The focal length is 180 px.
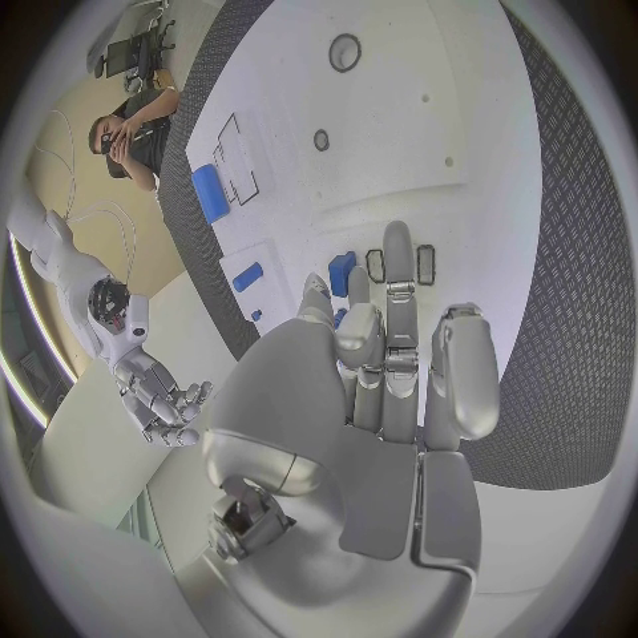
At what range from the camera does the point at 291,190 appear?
14.0cm

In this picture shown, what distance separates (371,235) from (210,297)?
501 millimetres

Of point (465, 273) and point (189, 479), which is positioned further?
point (189, 479)

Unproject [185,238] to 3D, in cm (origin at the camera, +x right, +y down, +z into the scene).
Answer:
(-36.8, -18.0, 38.9)

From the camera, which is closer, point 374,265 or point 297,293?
point 374,265

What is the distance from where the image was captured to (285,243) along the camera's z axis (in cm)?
17.8

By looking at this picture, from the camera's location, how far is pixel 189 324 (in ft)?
3.99

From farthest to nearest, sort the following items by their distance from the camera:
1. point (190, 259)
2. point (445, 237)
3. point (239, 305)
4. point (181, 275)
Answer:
point (181, 275) > point (190, 259) > point (239, 305) > point (445, 237)

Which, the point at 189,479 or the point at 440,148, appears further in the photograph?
the point at 189,479

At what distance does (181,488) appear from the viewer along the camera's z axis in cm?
82.9

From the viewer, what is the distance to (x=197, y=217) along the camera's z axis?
29.4 centimetres

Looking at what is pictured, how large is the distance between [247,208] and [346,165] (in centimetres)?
13.2

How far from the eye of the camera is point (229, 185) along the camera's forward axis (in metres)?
0.17

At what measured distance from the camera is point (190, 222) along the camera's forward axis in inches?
12.76

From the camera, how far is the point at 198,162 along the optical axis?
195mm

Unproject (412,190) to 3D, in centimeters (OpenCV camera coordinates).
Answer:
(5.5, -6.3, 9.0)

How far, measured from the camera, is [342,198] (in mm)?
116

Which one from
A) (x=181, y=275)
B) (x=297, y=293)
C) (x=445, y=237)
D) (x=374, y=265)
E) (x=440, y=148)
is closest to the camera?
(x=440, y=148)

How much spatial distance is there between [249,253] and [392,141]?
18.6cm

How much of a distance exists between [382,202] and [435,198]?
3.4 centimetres

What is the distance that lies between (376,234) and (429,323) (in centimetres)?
6.8

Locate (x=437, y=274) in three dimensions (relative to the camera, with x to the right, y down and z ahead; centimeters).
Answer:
(7.7, -2.5, 10.5)

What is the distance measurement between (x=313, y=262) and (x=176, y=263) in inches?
59.91
